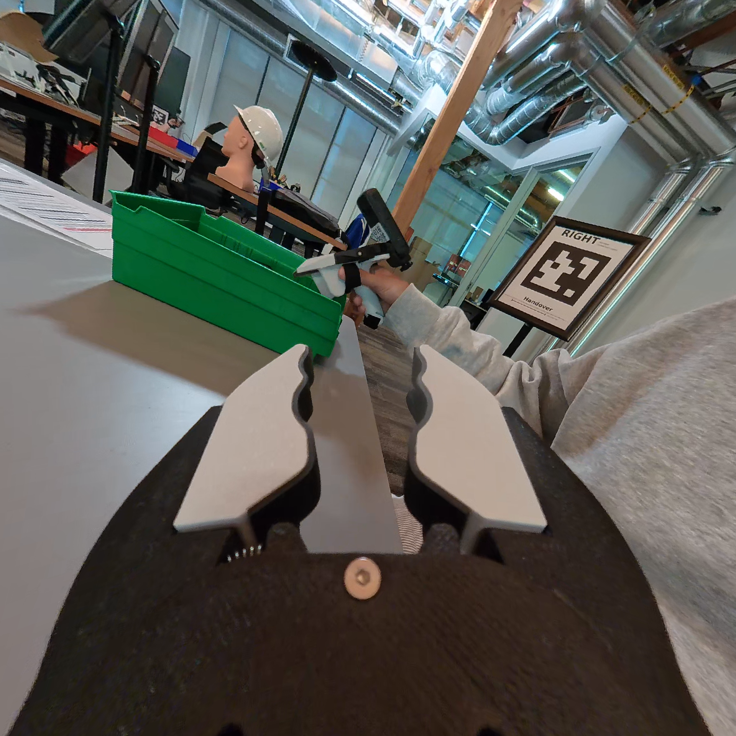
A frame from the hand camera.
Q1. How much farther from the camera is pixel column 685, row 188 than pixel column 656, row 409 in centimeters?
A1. 210.4

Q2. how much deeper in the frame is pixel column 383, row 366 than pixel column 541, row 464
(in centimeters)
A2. 277.0

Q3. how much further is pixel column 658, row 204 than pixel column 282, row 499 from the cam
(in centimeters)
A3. 235.6

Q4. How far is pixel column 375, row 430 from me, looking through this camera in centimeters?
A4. 37.2

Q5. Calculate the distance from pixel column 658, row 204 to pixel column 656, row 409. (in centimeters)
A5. 323.5

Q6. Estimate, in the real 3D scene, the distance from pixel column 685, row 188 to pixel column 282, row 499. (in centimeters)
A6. 365.9

